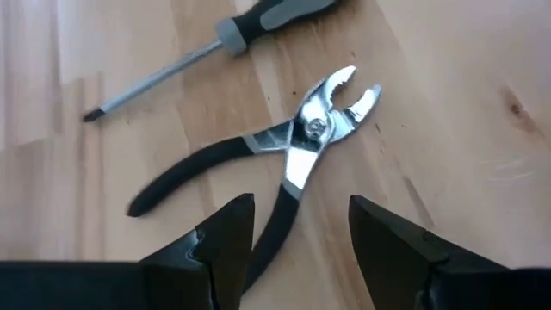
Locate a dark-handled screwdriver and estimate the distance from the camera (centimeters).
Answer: 198,52, 17.5 centimeters
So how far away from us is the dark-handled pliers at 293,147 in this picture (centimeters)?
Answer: 15.0 centimeters
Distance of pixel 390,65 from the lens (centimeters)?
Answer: 16.5 centimeters
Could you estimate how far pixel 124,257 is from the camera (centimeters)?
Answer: 15.2 centimeters
